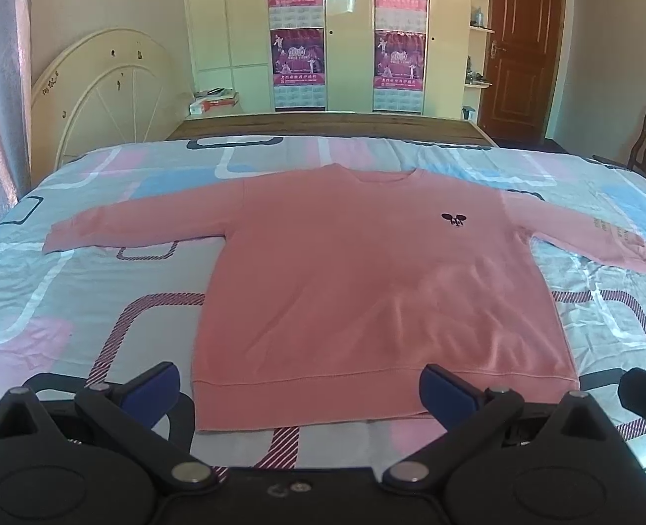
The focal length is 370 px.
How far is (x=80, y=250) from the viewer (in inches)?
21.48

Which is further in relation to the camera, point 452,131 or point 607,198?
point 452,131

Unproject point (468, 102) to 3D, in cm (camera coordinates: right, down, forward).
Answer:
(130.0, -141.8, 286.3)

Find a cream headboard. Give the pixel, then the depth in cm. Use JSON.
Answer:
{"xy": [101, 91], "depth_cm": 124.9}

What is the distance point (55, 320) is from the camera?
0.424 metres

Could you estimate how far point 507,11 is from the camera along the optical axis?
2.385 metres

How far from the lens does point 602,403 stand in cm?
32.7

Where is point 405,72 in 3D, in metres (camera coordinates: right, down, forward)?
(0.637, -1.430, 2.467)

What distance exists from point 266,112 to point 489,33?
210.0 centimetres

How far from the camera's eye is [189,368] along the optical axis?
1.251ft

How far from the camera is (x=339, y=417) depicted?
0.342 meters

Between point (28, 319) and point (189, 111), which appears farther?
point (189, 111)

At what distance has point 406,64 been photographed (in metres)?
2.420

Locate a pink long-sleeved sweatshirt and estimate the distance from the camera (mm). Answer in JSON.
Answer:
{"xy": [358, 290], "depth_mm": 478}

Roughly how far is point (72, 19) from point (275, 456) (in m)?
1.664

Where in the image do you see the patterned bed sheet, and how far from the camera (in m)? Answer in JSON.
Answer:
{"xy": [61, 319], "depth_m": 0.427}

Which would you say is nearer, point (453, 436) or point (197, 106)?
point (453, 436)

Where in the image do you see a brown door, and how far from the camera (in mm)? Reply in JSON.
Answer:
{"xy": [519, 36], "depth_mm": 2525}

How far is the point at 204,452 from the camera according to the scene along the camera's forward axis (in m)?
0.307

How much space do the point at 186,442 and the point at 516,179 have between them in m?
0.811

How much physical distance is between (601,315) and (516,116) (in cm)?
335.5
